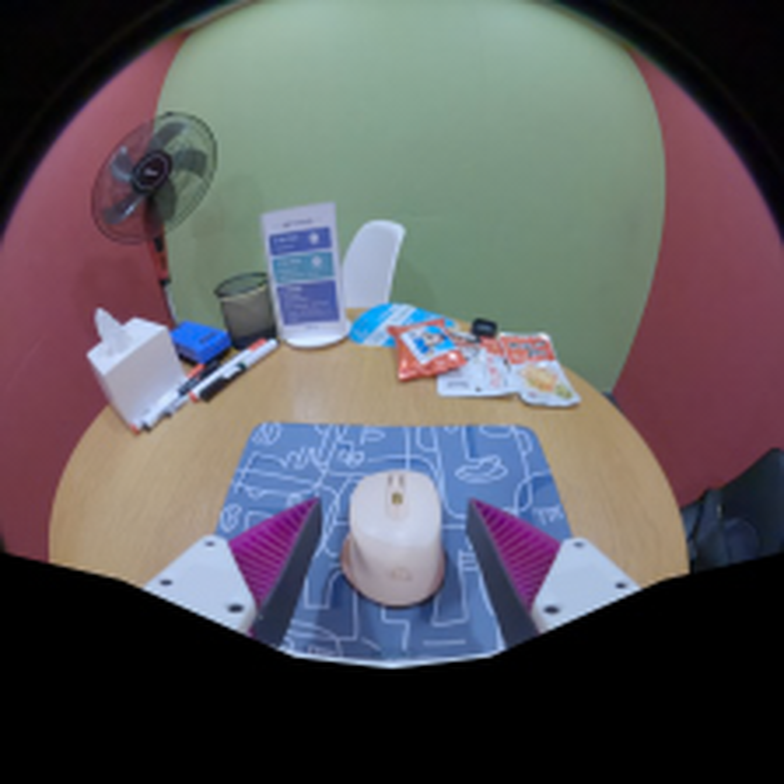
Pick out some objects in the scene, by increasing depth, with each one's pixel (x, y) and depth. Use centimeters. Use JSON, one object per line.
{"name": "white computer mouse", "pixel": [393, 547], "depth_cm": 17.3}
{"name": "blue patterned mat", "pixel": [281, 467], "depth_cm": 26.5}
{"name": "white sign stand", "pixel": [302, 246], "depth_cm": 35.7}
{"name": "blue whiteboard eraser", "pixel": [190, 341], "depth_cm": 37.7}
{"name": "orange snack packet", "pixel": [425, 348], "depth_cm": 38.7}
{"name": "black mesh pen holder", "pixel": [246, 306], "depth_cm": 40.1}
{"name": "marker pen", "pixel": [257, 351], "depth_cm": 40.3}
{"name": "blue packet", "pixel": [372, 330], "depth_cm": 46.7}
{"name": "white chair", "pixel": [369, 260], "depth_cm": 83.0}

